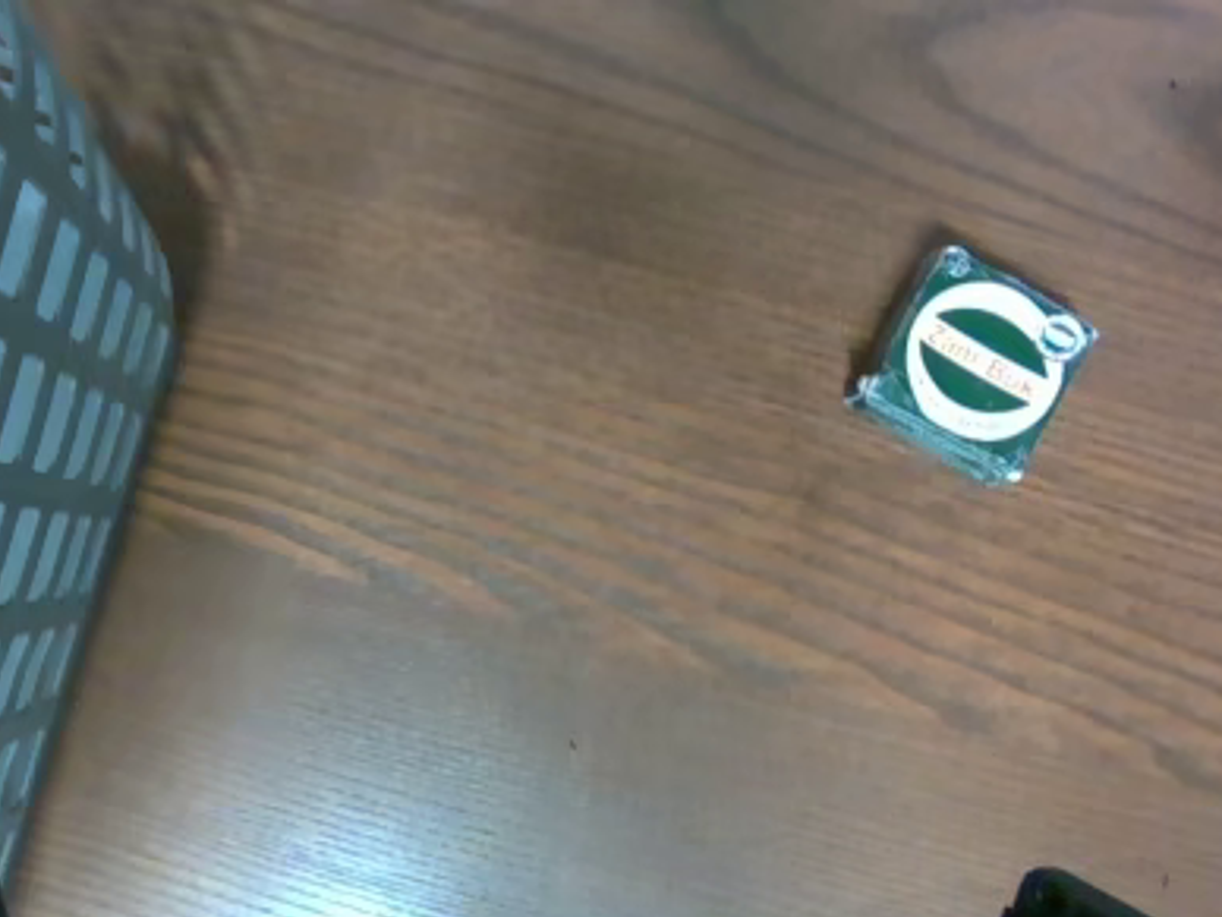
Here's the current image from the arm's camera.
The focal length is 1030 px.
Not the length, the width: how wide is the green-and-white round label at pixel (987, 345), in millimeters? 56 mm.
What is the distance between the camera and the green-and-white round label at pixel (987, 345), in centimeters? 35.7 cm.
